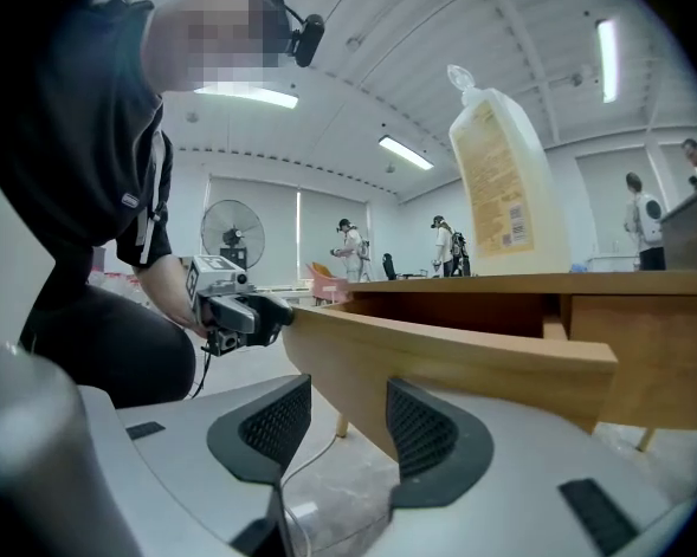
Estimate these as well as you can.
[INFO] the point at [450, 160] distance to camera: 263.3 centimeters
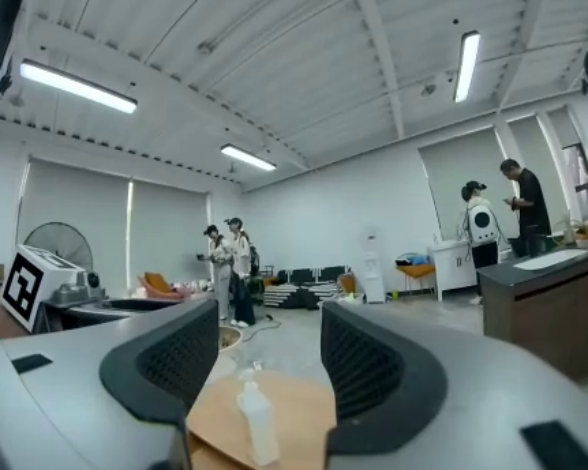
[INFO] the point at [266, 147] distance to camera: 300.1 centimeters
